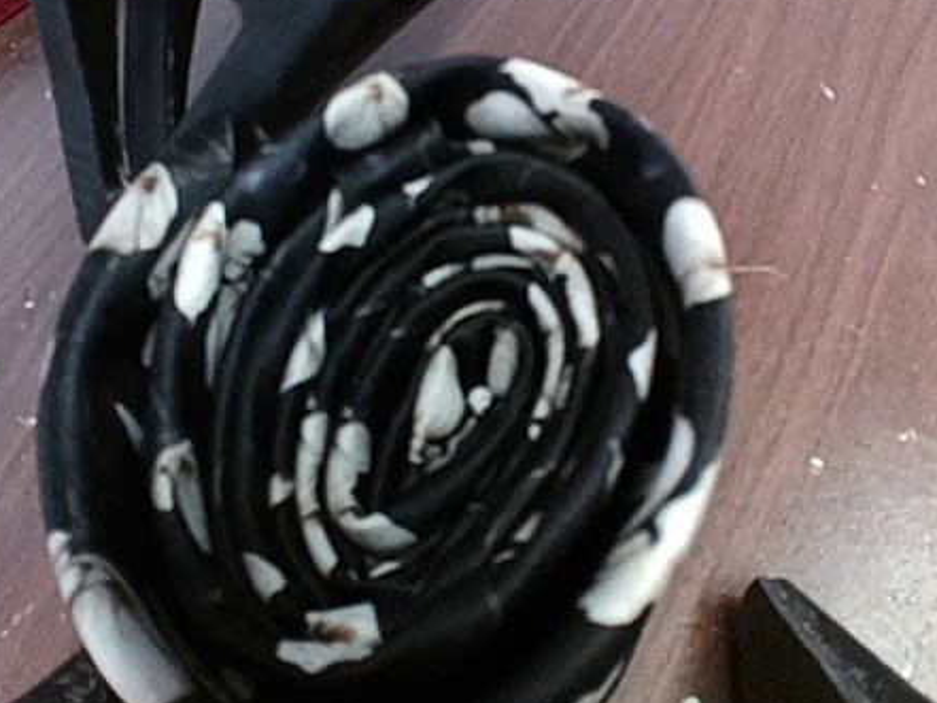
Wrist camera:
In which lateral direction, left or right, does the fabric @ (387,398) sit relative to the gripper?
Left
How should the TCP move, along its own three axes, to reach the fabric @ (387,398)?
1.1 cm left, then 3.5 cm up, then 0.8 cm forward
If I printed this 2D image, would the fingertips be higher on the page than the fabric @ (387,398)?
No
